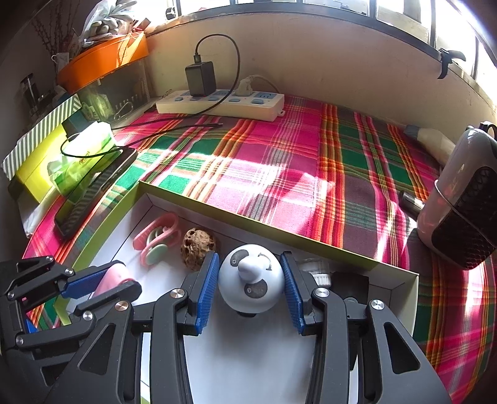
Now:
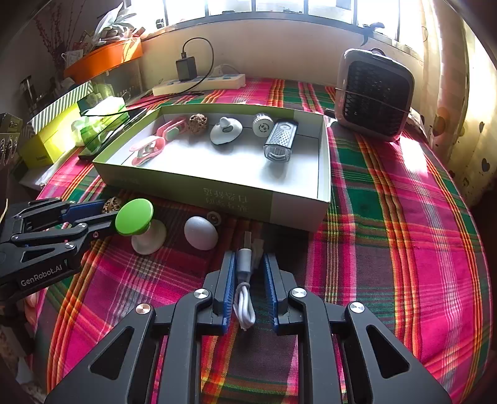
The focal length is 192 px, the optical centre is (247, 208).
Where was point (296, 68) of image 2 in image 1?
[354, 92]
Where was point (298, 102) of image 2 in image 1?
[362, 167]
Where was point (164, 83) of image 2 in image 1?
[172, 96]
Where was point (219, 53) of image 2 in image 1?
[249, 58]
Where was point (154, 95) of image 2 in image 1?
[159, 113]
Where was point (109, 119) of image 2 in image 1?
[91, 161]
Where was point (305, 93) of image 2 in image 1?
[369, 141]
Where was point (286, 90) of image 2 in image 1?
[343, 132]
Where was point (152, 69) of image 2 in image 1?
[162, 72]
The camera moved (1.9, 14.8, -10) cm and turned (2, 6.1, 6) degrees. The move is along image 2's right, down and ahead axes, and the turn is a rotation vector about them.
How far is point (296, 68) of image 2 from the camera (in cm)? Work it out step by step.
Match in image 1: (354, 92)
Lens distortion: too large to triangulate
Estimated depth ≈ 41.2 cm
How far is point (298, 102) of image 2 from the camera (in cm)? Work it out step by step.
Match in image 1: (362, 167)
Lens distortion: too large to triangulate
Estimated depth ≈ 32.1 cm
